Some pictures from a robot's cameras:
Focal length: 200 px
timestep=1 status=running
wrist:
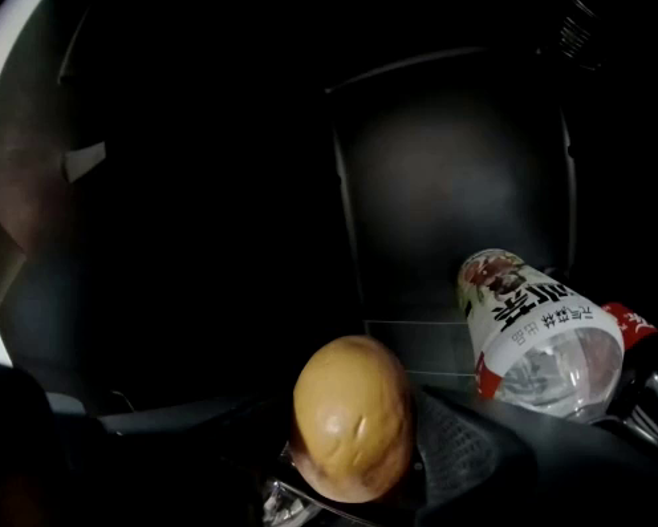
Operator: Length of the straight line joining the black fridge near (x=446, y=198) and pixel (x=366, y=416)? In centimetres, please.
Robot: 24.1 cm
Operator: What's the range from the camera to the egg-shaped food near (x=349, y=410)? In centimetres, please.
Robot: 6.2 cm
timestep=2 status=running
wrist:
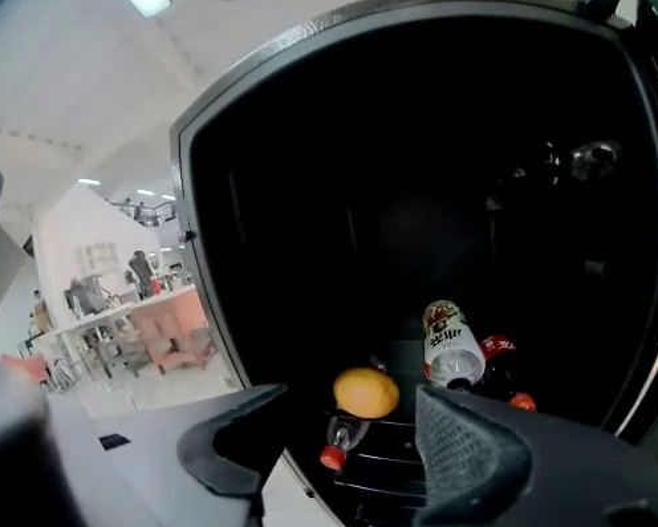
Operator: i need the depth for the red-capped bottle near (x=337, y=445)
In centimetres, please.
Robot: 26.3 cm
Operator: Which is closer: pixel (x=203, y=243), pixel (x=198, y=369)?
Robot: pixel (x=203, y=243)
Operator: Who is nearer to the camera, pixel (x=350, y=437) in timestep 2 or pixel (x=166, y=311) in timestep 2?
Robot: pixel (x=350, y=437) in timestep 2
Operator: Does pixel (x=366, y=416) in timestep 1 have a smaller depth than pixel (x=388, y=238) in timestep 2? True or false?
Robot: true
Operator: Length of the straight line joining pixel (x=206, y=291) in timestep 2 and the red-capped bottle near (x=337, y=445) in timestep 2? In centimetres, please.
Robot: 32.0 cm
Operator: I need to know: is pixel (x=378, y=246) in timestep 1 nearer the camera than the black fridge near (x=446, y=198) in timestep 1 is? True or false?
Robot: false
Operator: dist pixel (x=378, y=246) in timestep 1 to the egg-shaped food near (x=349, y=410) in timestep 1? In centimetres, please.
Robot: 22.9 cm
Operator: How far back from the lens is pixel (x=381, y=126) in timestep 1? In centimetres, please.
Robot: 23.8 cm
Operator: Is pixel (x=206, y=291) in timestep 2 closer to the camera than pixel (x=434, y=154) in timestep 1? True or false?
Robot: true
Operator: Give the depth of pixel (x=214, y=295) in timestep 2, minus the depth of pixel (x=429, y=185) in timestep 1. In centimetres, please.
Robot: -4.4 cm
